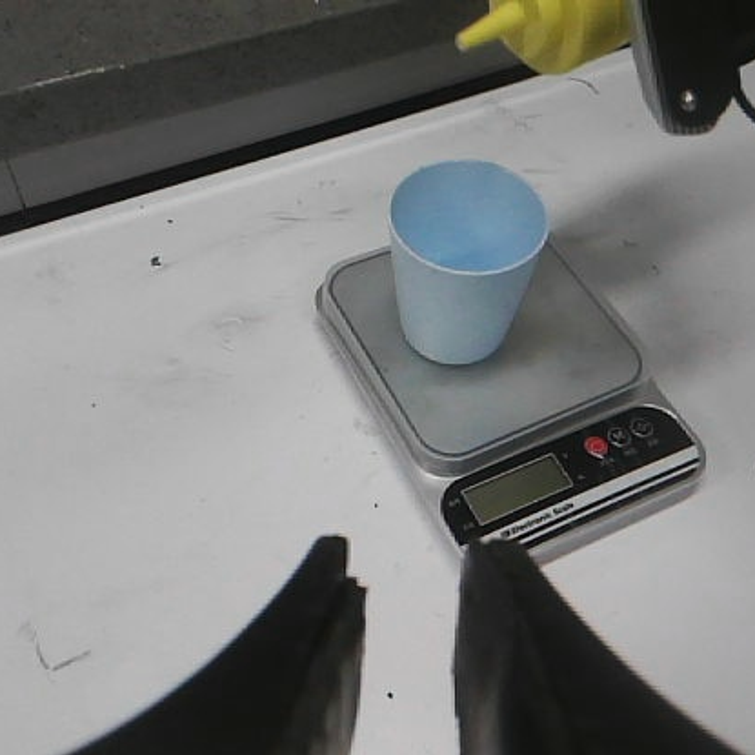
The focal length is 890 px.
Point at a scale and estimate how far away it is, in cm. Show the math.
Pixel: (548, 444)
Endpoints: (395, 445), (619, 319)
Apparent size = sqrt((619 - 395)^2 + (445 - 319)^2) = 257 px
Actual size ≈ 14.3 cm
Depth = focal length * actual size / apparent size = 890 * 14.3 / 257 = 49.5 cm
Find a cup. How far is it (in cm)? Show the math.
Pixel: (468, 222)
Endpoints: (468, 161), (468, 362)
Apparent size = 362 - 161 = 201 px
Actual size ≈ 9.9 cm
Depth = focal length * actual size / apparent size = 890 * 9.9 / 201 = 43.8 cm
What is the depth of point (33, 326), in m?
0.509
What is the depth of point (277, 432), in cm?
47.6
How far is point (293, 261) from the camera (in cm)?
55.2
